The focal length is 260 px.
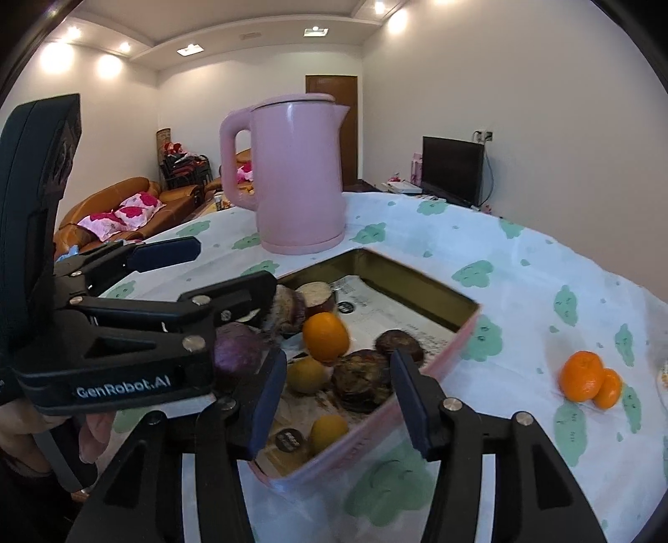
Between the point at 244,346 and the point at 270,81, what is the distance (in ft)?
14.849

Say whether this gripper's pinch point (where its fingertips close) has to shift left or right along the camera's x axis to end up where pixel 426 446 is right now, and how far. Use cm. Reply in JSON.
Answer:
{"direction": "right", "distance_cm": 2.5}

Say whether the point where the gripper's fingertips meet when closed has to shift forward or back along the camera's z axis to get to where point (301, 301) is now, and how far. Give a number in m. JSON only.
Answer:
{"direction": "forward", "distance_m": 0.072}

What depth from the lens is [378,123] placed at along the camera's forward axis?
3.055 meters

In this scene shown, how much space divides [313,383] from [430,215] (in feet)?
1.044

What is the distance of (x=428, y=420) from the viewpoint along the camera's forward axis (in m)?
0.069

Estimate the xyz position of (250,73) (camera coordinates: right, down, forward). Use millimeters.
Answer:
(-1391, -3433, 2886)

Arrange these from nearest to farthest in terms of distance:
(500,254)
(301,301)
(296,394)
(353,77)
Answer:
(296,394) < (301,301) < (500,254) < (353,77)

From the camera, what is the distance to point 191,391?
6.5cm

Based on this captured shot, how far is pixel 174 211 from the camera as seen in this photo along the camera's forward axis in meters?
2.226

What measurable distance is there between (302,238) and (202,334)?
0.291m

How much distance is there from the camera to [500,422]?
0.065m

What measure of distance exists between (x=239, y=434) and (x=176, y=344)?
1.26 inches

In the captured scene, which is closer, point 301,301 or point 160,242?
point 160,242

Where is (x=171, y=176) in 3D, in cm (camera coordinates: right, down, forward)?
(-248.5, -166.3, 301.4)

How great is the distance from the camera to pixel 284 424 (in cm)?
15.3

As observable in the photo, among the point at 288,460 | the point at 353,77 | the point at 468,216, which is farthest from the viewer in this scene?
the point at 353,77

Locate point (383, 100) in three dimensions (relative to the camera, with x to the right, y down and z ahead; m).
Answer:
(0.630, -2.491, 2.728)

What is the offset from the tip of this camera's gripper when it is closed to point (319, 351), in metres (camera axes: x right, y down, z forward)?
(-0.014, 0.012, 0.058)

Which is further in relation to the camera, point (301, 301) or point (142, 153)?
point (142, 153)

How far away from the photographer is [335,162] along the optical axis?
337 millimetres

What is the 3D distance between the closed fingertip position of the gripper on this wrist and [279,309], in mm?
72

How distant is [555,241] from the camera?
0.271 metres

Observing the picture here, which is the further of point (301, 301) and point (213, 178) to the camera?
point (213, 178)

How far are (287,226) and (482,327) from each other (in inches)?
10.89

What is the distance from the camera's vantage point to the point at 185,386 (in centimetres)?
6.3

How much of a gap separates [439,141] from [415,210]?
179.6 cm
